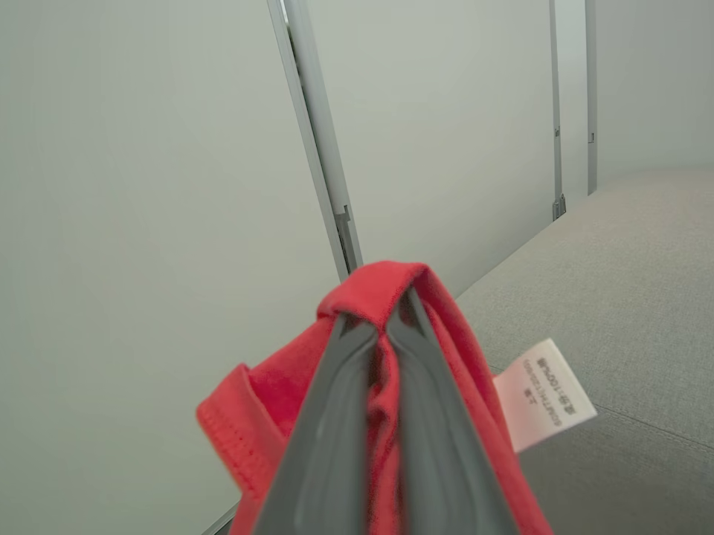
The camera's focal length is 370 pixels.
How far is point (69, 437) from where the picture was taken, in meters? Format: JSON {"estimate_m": 0.508}
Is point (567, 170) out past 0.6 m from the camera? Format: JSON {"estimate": true}
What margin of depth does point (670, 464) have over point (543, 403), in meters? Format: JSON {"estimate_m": 0.195}
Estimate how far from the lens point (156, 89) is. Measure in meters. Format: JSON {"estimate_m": 0.514}
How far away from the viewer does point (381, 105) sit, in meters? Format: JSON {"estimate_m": 0.777}
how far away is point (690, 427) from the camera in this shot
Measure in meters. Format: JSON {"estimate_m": 0.306}
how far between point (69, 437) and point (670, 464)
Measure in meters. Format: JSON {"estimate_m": 0.705}
